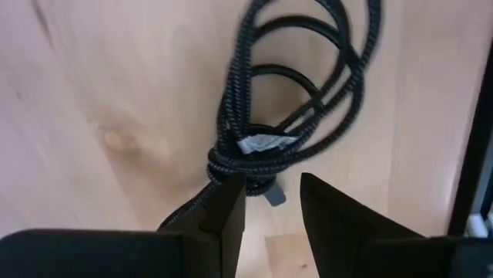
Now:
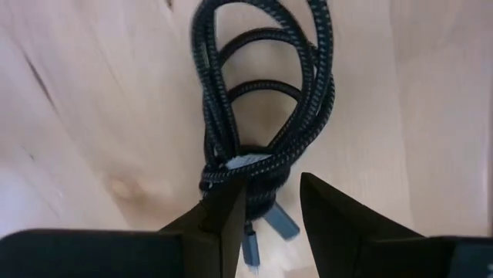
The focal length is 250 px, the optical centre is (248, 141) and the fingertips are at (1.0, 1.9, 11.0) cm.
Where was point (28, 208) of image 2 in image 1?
[10, 150]
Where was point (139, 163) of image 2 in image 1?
[140, 119]
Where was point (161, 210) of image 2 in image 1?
[155, 169]
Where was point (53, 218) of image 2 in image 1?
[36, 164]
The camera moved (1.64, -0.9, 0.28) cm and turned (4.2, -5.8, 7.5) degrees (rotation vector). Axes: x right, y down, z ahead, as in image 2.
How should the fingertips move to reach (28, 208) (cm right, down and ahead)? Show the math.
Match in image 1: (10, 150)
Lens distortion: small
Corrected for the turn = (10, 150) rotated by (-4.2, 5.8, -7.5) degrees = (56, 194)
Disparity in x = 56 - 28 = 28 px
Pixels from centre = 56 - 248 = -192 px
Depth = (focal length * move right - pixels from centre * move ahead) / disparity = (250 * 1.64 - (-192) * 0.28) / 28 = (410 - (-53.76)) / 28 = 463.76 / 28 = 16.6 cm
Right of the camera ≈ -14.8 cm
Down from the camera ≈ 4.5 cm
From the fingertips = (right, down, depth) - fingertips = (-14.8, 4.5, 16.6) - (1.0, 1.9, 11.0) = (-15.8, 2.6, 5.6) cm
Is that point where the fingertips would close? no
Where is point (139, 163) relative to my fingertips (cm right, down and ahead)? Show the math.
Match in image 1: (140, 119)
Lens distortion: small
Corrected for the turn = (140, 119) rotated by (-4.2, 5.8, -7.5) degrees = (168, 150)
Disparity in x = 168 - 139 = 29 px
Pixels from centre = 168 - 248 = -80 px
Depth = (focal length * move right - pixels from centre * move ahead) / disparity = (250 * 1.64 - (-80) * 0.28) / 29 = (410 - (-22.4)) / 29 = 432.4 / 29 = 14.9 cm
Right of the camera = (x - centre x) * depth / focal length = (139 - 248) * 14.9 / 250 = -6.5 cm
Down from the camera = (y - centre y) * depth / focal length = (163 - 141) * 14.9 / 250 = 1.3 cm
From the fingertips = (right, down, depth) - fingertips = (-6.5, 1.3, 14.9) - (1.0, 1.9, 11.0) = (-7.5, -0.6, 3.9) cm
Is that point where the fingertips would close? no
